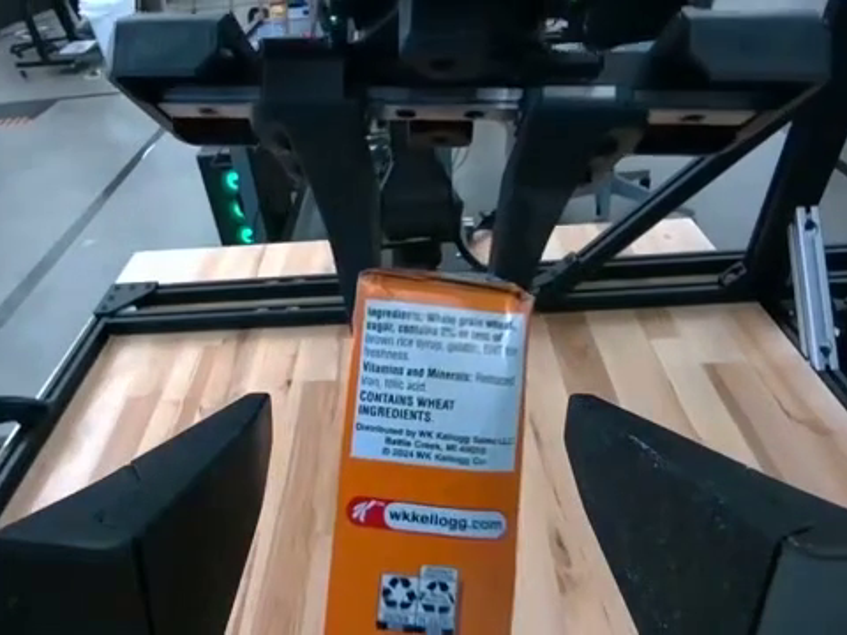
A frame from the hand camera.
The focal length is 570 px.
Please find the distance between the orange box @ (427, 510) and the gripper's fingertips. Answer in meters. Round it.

The gap is 0.02m.

